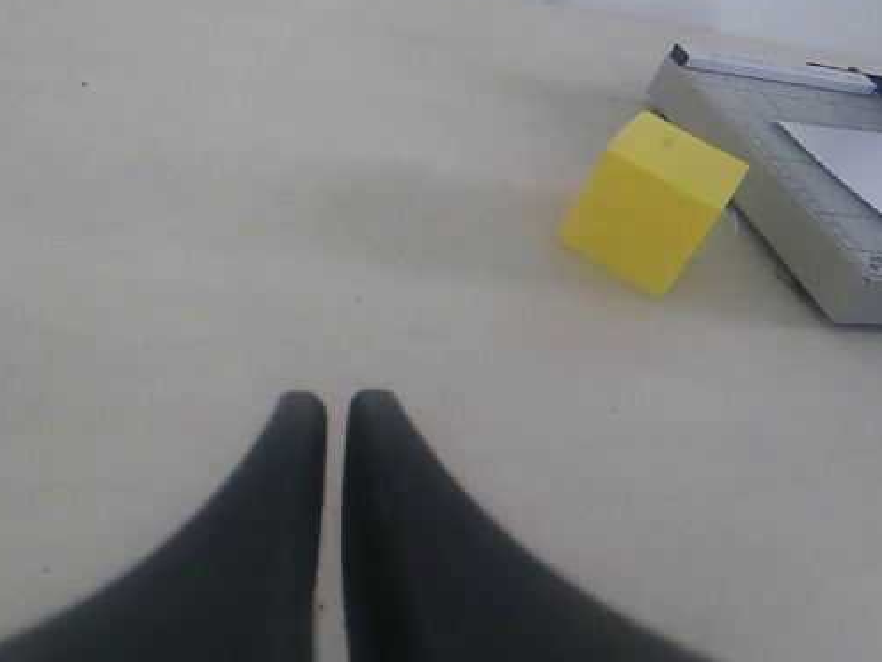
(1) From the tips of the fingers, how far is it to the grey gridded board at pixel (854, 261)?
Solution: 41.6 cm
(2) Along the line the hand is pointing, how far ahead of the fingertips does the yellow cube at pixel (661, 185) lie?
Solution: 29.4 cm
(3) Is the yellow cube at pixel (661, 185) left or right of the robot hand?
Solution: Right
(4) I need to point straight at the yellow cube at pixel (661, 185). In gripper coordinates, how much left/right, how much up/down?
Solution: 14.4 cm to the right, 4.2 cm down
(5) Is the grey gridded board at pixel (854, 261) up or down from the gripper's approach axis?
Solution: Down
